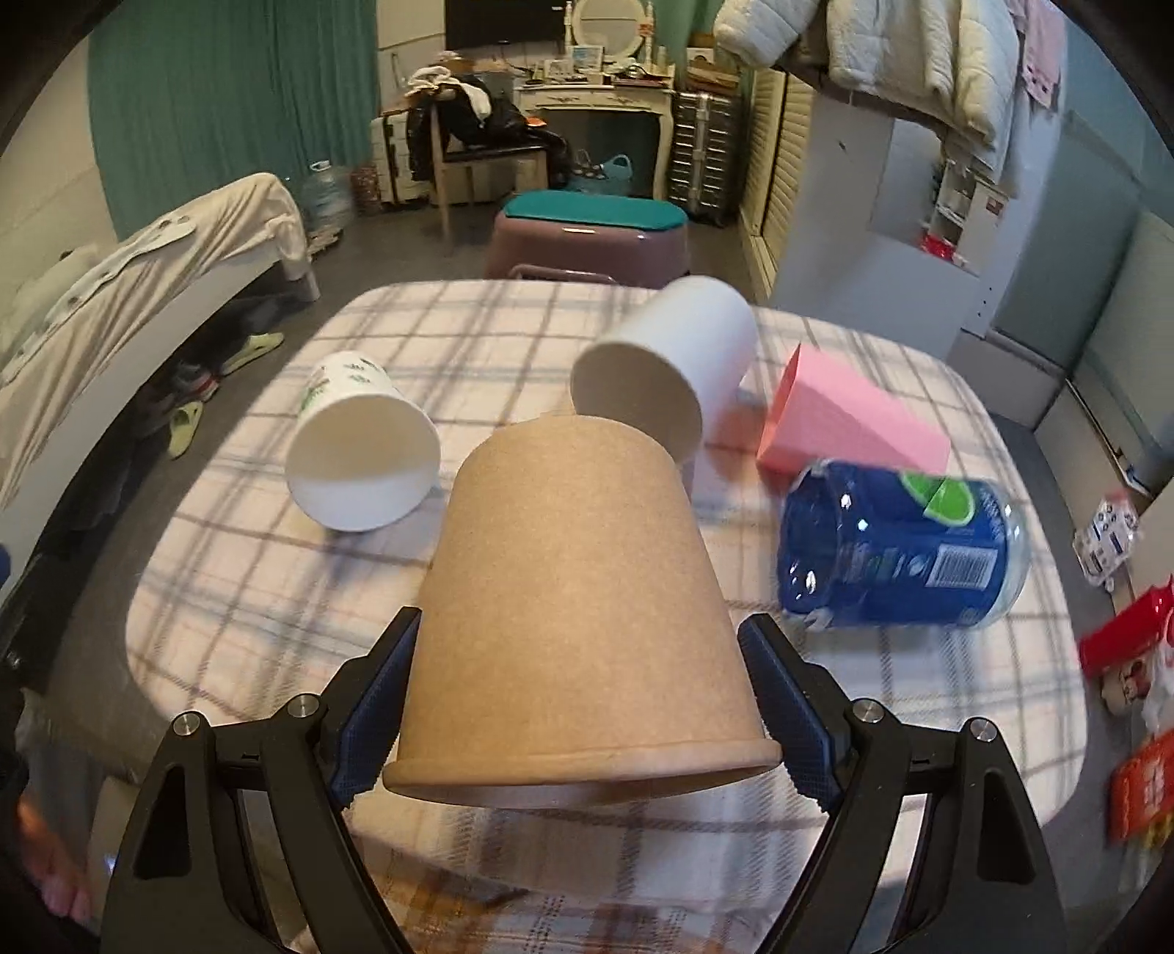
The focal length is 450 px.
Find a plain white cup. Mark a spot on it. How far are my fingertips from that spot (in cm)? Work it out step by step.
Where the fingertips would meet: at (590, 617), depth ~ 12.9 cm
Plain white cup: at (661, 375), depth ~ 18.2 cm
Forward = object depth - fingertip depth = 18.2 - 12.9 = 5.3 cm
Right of the fingertips ~ 3.0 cm
Down from the fingertips ~ -8.5 cm
Distance = sqrt(forward**2 + right**2 + down**2) = sqrt(5.3**2 + 3.0**2 + (-8.5)**2) = 10.5 cm
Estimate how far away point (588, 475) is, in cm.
10.7
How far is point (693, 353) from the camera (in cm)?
18.5
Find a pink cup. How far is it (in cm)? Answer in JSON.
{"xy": [844, 426], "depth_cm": 18.1}
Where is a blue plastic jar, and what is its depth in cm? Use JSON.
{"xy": [903, 544], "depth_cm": 12.7}
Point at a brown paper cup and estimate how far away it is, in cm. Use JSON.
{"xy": [573, 610], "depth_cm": 7.9}
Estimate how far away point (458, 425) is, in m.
0.248
